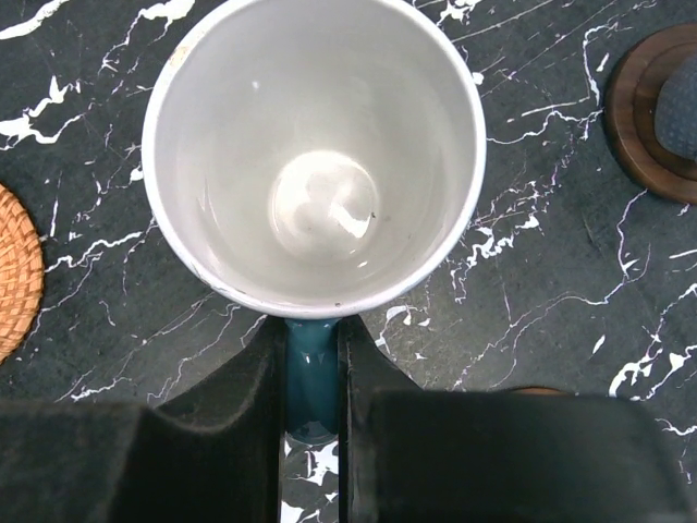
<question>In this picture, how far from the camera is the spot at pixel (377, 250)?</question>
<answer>approx. 14.3 centimetres</answer>
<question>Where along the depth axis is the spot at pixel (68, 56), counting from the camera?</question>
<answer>approx. 22.7 centimetres</answer>
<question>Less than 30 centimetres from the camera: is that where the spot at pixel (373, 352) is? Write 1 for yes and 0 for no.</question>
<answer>1</answer>
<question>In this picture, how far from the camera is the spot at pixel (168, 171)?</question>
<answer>approx. 11.2 centimetres</answer>
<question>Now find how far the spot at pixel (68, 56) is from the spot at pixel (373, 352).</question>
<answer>approx. 22.2 centimetres</answer>
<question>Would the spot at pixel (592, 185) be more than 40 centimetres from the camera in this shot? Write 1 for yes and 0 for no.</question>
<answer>0</answer>
